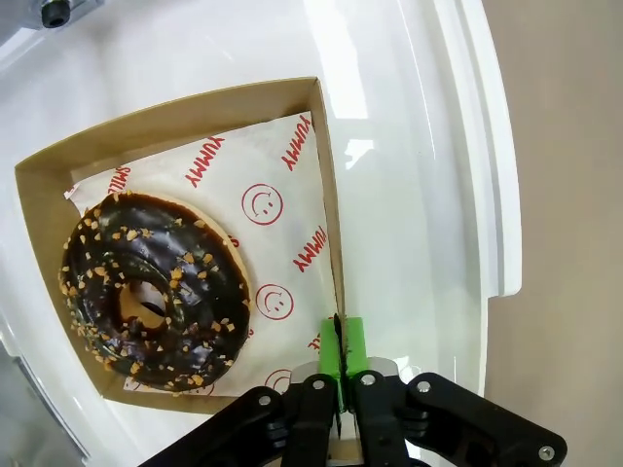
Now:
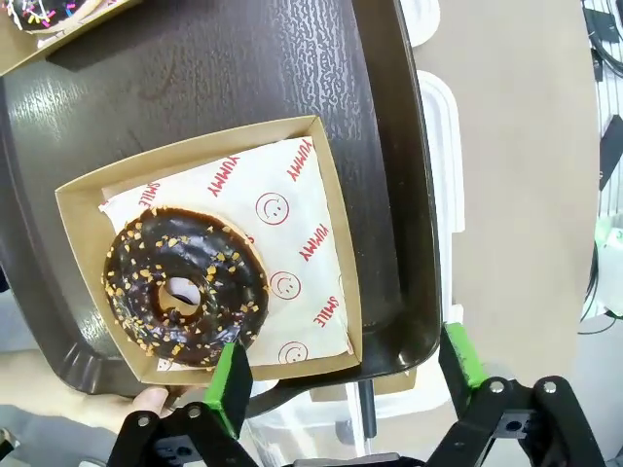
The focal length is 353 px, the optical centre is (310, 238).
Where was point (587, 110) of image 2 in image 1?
out of view
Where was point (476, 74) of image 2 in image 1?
out of view
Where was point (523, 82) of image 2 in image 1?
out of view
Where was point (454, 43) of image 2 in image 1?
out of view
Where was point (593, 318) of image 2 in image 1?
out of view
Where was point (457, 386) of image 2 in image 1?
on the gripper
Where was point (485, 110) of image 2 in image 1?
out of view
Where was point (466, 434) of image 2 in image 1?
on the gripper
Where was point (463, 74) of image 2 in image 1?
out of view
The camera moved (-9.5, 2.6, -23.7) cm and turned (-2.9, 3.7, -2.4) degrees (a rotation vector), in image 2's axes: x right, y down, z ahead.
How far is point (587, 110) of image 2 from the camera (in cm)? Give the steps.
Same point in image 1: out of view, so can't triangulate
Estimated depth: about 34.2 cm
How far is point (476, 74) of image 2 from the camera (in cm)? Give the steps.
Same point in image 1: out of view, so can't triangulate
Estimated depth: about 33.7 cm
